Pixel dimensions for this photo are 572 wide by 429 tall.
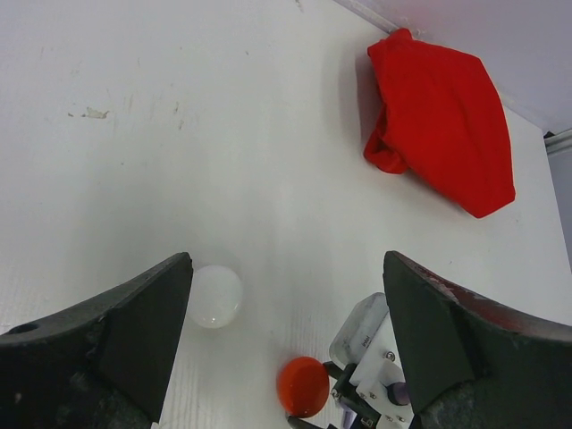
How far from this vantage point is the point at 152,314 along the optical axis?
0.106 metres

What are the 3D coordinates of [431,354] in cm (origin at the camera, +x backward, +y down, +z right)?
(-10.0, 4.1, 4.0)

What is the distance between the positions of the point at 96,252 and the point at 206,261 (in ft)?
0.271

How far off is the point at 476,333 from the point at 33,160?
0.940 ft

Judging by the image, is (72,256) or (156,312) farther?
(72,256)

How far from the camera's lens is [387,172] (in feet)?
1.423

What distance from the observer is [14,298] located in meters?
0.221

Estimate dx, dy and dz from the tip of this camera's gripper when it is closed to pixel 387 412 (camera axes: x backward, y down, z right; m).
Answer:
(-0.006, 0.070, 0.045)

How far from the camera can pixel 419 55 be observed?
16.92 inches

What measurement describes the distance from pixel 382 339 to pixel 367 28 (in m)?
0.474

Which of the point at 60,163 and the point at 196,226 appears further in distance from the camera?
the point at 196,226

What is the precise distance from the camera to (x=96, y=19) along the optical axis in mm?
291

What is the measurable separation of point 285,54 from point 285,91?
1.93 inches

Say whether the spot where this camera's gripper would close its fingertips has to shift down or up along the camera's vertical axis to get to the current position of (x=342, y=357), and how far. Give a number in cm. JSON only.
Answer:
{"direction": "down", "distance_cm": 5.0}

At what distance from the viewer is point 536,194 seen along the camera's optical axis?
0.673m

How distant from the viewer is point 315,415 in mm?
313

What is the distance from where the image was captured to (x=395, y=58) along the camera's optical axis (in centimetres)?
41.5

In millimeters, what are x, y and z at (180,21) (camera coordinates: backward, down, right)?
(-335, -187, -108)

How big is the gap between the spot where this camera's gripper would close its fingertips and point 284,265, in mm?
187

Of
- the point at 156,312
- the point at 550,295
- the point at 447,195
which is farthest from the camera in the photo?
the point at 550,295

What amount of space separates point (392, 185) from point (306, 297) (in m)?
0.197

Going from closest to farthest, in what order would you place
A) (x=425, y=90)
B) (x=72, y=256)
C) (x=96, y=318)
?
1. (x=96, y=318)
2. (x=72, y=256)
3. (x=425, y=90)

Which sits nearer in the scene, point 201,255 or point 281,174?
point 201,255

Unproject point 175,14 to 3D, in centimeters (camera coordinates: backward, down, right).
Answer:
(-33.4, -19.3, -11.3)

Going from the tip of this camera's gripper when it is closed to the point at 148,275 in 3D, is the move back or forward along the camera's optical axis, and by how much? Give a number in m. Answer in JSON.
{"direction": "back", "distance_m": 0.035}

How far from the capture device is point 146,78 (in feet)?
0.994

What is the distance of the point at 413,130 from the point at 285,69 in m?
0.160
